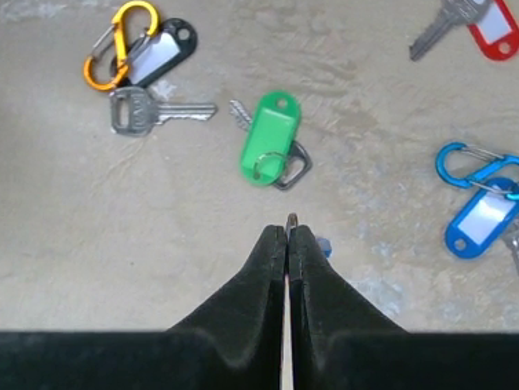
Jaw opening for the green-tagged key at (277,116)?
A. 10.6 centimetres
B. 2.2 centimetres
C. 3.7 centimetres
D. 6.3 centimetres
B
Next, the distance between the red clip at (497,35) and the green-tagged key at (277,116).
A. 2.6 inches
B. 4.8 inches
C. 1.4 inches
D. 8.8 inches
B
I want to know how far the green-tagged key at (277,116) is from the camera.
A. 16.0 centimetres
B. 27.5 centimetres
B
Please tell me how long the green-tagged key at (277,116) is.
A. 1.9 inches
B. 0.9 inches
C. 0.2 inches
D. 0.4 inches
A
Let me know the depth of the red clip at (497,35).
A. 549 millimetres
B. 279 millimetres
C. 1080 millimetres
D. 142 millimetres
B
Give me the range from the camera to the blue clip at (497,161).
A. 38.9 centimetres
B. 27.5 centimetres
B
